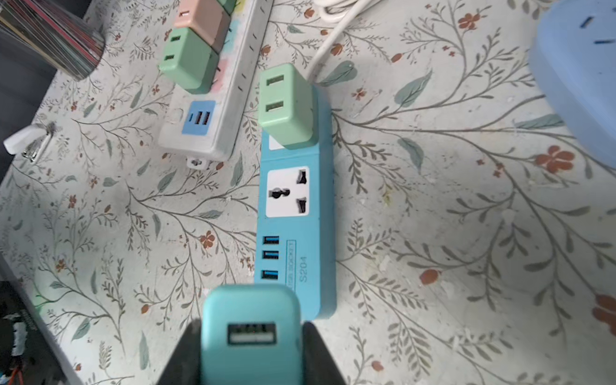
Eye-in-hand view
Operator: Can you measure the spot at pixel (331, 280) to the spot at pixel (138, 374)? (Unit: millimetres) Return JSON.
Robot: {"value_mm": 201}
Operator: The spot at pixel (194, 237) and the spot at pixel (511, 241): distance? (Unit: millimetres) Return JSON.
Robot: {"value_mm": 238}
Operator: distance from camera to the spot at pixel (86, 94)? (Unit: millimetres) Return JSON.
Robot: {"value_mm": 431}
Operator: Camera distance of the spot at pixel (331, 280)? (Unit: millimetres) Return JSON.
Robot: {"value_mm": 225}
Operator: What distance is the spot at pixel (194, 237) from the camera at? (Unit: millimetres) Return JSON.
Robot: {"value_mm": 289}
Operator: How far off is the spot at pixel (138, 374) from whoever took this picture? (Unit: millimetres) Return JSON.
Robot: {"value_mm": 277}
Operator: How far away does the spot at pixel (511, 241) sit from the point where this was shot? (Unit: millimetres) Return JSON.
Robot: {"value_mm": 205}
